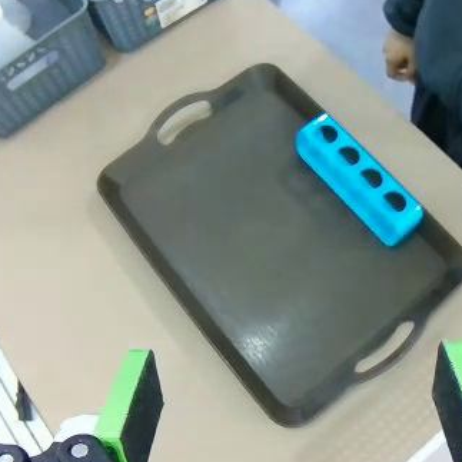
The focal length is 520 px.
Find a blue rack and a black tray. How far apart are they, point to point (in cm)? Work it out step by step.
Blue rack: pixel (356, 182), depth ~ 57.7 cm
Black tray: pixel (248, 288), depth ~ 58.8 cm
Offset in the image plane ~ 17.1 cm
Depth offset = 58.8 - 57.7 = 1.1 cm
Straight-line distance = sqrt(offset in the image plane**2 + depth offset**2) = sqrt(17.1**2 + 1.1**2) = 17.1 cm
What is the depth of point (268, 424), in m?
0.532
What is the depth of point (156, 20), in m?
0.721
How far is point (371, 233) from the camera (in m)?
0.611
